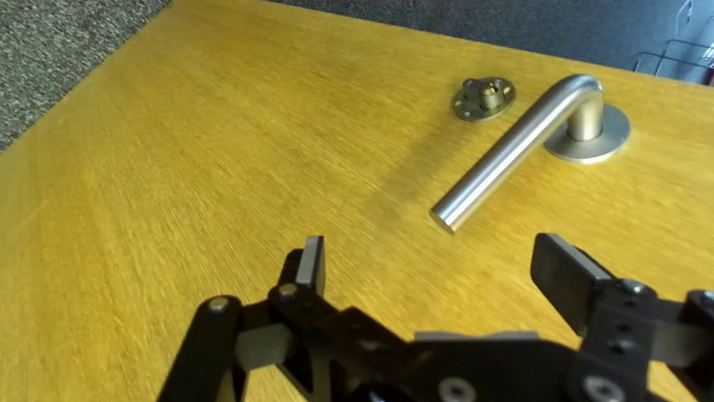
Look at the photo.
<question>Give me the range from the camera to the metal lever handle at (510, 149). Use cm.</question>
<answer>~20.3 centimeters</answer>
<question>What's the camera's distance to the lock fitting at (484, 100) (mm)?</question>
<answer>~293 millimeters</answer>
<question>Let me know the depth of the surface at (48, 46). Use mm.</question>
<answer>~834 millimeters</answer>
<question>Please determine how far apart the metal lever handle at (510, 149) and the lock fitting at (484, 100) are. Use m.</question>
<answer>~0.104 meters</answer>
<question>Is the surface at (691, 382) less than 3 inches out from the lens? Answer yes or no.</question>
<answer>no</answer>
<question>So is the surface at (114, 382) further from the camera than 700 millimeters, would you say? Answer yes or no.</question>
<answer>no</answer>
